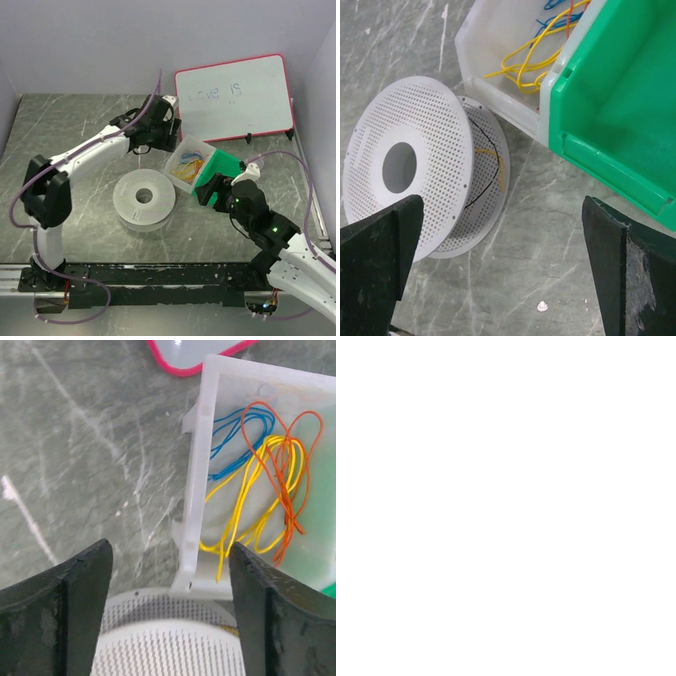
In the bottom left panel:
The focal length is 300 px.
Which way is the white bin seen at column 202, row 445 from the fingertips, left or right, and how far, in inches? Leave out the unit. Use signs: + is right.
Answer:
0.7
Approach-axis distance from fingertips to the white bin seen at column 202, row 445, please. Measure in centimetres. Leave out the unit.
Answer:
7.4
